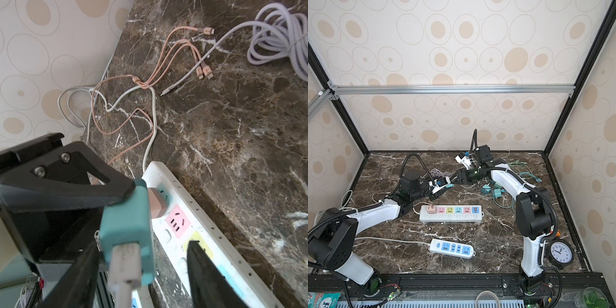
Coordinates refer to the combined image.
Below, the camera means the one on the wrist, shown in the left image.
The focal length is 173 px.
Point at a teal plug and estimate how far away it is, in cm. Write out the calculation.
Location: (127, 221)
Edge pixels: (98, 235), (152, 231)
Size in the image = sqrt((152 - 98)^2 + (235 - 231)^2) = 54 px
Physical size ≈ 2.6 cm
Depth = focal length * physical size / size in the image = 173 * 2.6 / 54 = 8.3 cm
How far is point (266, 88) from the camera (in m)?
0.214
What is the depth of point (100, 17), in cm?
54.2
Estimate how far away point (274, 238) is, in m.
0.187
